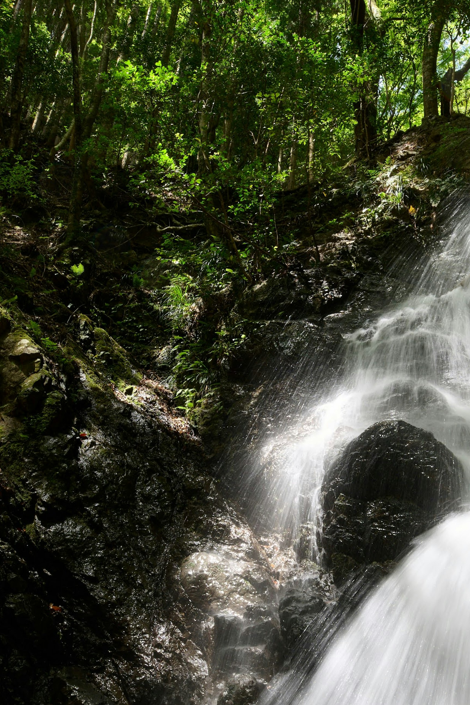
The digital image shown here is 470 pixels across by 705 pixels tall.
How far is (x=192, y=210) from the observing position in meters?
9.52

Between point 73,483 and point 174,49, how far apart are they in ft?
48.7

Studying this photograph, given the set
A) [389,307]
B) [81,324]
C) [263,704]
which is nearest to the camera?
[263,704]

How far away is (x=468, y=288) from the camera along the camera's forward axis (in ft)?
30.6

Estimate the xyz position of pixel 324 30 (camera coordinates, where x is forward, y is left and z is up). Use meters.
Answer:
(15.83, -2.21, 7.39)

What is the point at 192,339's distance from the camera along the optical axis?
9314 mm

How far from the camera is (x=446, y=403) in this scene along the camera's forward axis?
7.50 meters

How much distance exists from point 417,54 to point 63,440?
1191 centimetres

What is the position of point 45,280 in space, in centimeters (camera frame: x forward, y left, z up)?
(886, 236, 85)

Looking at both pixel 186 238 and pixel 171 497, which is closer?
pixel 171 497

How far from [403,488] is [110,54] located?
11640mm

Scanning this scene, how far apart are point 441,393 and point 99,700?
16.8ft

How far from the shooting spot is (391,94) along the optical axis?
1626 cm

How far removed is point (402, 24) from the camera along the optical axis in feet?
42.8

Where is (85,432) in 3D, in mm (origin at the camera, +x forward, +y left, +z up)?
(6398, 1393, -810)

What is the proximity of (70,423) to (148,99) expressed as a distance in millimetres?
6495

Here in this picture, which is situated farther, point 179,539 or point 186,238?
point 186,238

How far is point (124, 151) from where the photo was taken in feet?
37.9

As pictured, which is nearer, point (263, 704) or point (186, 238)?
point (263, 704)

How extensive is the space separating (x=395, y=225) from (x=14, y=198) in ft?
19.8

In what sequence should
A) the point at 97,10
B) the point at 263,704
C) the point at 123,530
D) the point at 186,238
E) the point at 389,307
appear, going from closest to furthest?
1. the point at 263,704
2. the point at 123,530
3. the point at 389,307
4. the point at 186,238
5. the point at 97,10

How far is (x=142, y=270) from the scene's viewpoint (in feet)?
34.7

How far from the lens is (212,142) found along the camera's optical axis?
40.4 ft
